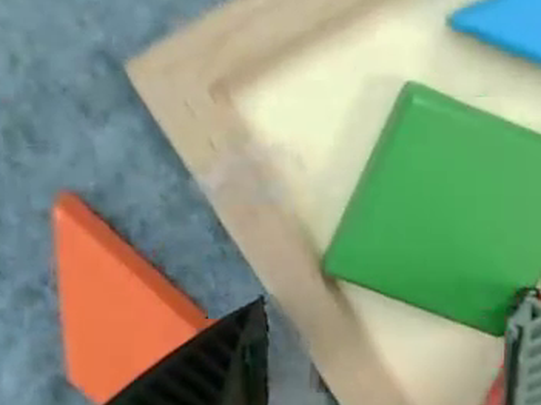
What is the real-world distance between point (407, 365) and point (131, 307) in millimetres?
54

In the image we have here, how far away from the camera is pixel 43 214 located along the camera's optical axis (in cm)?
13.1

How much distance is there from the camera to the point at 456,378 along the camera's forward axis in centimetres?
13.4

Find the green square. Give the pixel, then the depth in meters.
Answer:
(469, 205), 0.112 meters

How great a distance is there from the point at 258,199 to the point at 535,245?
4.7 cm

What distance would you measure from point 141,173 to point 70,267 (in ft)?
0.068

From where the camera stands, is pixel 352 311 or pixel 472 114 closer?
pixel 472 114

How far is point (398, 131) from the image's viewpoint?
0.109 metres

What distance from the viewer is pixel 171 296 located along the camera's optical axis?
0.128 m

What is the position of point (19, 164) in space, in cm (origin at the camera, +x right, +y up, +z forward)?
(-4.5, 0.7, 12.7)

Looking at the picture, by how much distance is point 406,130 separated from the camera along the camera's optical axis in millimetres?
108

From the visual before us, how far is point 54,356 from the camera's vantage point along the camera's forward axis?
14.2 centimetres

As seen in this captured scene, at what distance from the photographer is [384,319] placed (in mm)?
131

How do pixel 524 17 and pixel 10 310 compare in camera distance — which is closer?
pixel 524 17

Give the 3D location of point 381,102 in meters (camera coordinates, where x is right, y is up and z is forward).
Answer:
(0.018, 0.017, 0.115)

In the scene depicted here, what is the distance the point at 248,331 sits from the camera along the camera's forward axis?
116mm
